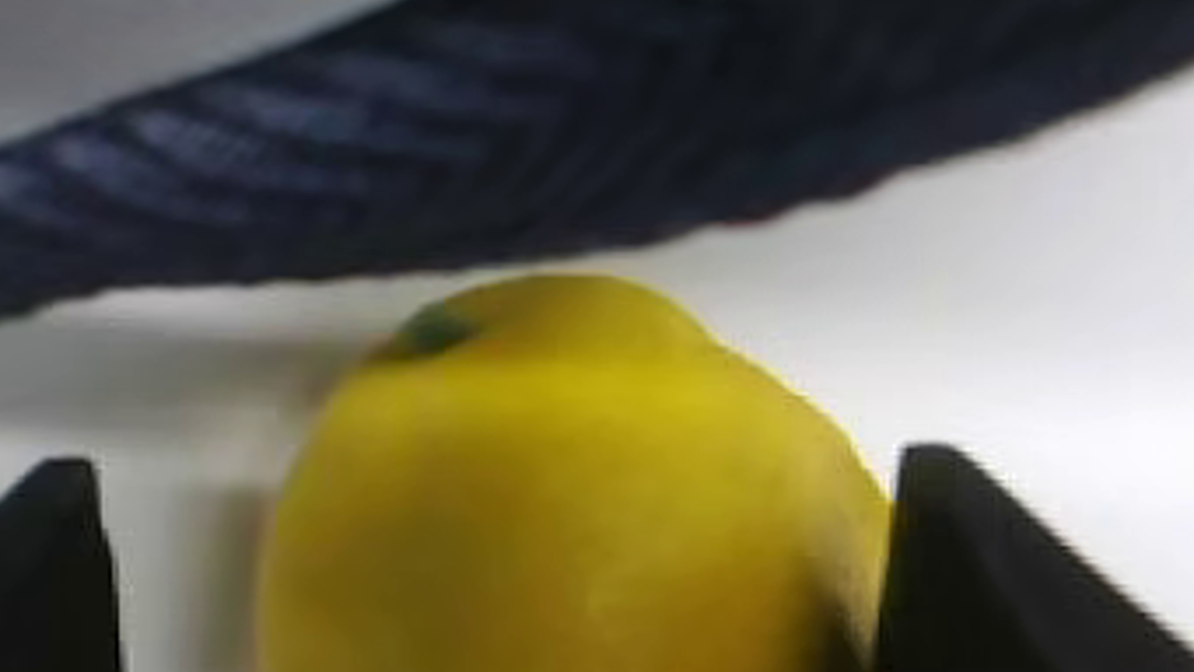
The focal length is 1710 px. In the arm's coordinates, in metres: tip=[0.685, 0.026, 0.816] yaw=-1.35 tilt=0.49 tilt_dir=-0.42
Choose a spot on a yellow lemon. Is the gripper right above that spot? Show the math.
Yellow lemon: at (572, 666)
Spot straight below the gripper: (493, 574)
Error right in the picture ≈ 0.002 m
Error up in the picture ≈ -0.004 m
Picture right, in the arm's axes = (cos(yaw), sin(yaw)) = (cos(-1.35), sin(-1.35)) = (0.219, -0.976)
Picture up, in the arm's axes = (-sin(yaw), cos(yaw)) = (0.976, 0.219)
Move = error right · picture right + error up · picture up = 0.002 · (0.219, -0.976) + (-0.004) · (0.976, 0.219) = (-0.003, -0.003) m
Goal = tip + move = (0.685, 0.026) + (-0.003, -0.003) = (0.682, 0.023) m
Length of the move = √((-0.003)² + (-0.003)²) = 0.004 m
Lined up (within 0.02 m)? 0.004 < 0.02, so yes
